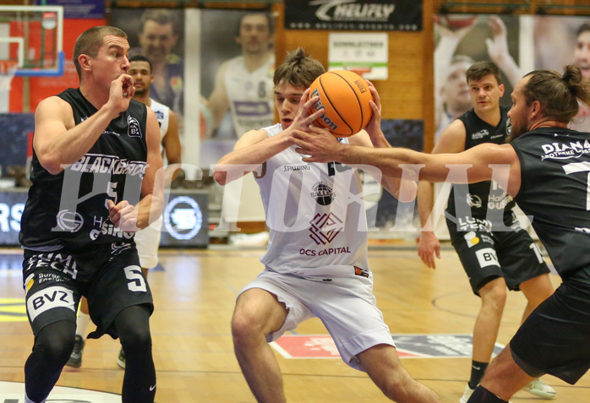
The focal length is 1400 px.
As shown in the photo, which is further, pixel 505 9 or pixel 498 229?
pixel 505 9

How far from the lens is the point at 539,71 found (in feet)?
23.5

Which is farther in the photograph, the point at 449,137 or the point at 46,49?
the point at 46,49

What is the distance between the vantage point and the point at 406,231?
3141 cm

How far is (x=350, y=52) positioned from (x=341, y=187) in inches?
968

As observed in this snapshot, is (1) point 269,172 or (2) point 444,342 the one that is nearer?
(1) point 269,172

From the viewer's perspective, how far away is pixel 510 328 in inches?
579

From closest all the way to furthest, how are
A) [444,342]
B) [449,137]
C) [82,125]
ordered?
1. [82,125]
2. [449,137]
3. [444,342]

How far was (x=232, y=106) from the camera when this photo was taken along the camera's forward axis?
3078cm

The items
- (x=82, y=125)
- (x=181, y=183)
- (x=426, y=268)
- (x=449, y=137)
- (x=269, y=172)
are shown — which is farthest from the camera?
(x=181, y=183)

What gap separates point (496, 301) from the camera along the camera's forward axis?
9.96 meters

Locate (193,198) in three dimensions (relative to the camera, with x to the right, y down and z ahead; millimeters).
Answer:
(-2008, -50, 27578)

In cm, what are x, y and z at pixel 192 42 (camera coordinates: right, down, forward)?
(-225, -349, 3070)

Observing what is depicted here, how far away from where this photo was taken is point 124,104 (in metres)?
6.74

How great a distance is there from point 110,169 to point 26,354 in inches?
186

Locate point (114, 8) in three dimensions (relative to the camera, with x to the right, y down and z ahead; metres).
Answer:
(-3.88, -4.14, 30.08)

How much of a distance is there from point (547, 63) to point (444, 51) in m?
2.34

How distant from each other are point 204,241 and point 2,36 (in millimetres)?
5670

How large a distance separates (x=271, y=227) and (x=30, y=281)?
1482 mm

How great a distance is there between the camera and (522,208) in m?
7.04

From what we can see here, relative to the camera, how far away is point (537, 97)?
7086mm

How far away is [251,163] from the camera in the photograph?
716 cm

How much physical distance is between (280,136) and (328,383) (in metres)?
3.82
